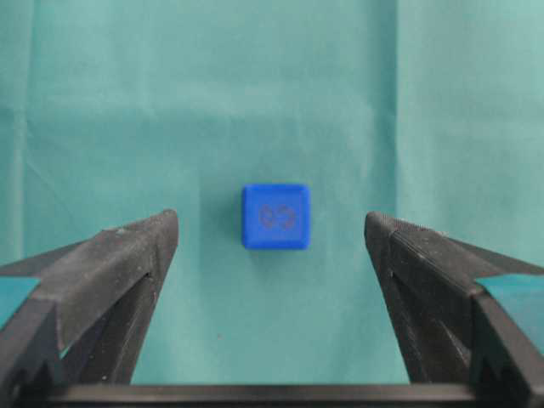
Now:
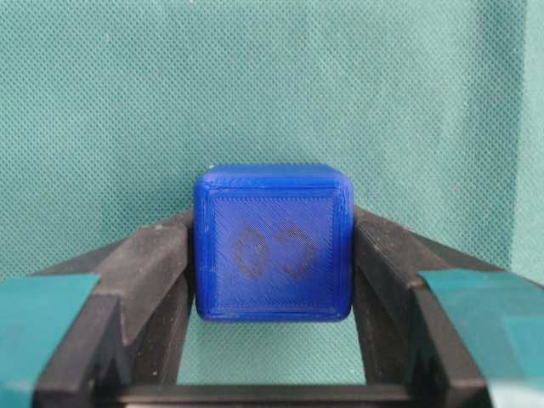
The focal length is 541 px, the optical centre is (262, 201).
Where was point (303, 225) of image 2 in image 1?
[288, 221]
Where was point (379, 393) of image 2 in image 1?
on the gripper
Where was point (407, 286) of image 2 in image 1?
on the gripper
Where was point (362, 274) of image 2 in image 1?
on the gripper
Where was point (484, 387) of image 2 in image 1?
on the gripper
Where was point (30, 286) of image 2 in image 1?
on the gripper
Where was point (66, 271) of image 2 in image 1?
on the gripper
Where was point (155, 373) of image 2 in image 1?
on the gripper
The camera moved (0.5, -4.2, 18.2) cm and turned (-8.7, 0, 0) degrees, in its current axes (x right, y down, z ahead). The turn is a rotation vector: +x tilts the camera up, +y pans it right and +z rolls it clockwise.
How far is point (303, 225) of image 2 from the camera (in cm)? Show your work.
Match in image 1: (288, 221)
Lens distortion: small
Without the rotation = (288, 221) rotated by (8.7, 0, 0) degrees = (288, 139)
Parallax in y = 139 − 225 = -86 px
Pixels from centre = 139 − 201 = -62 px
Depth = (focal length × move down − pixels from centre × move ahead) / parallax = (541 × (-4.2) − (-62) × 18.2) / (-86) = (-2272.2 − (-1128.4)) / (-86) = -1143.8 / (-86) = 13.3 cm
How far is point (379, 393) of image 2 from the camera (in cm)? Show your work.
Match in image 1: it moves with the camera, so can't triangulate
Depth by eye ≈ 7.9 cm
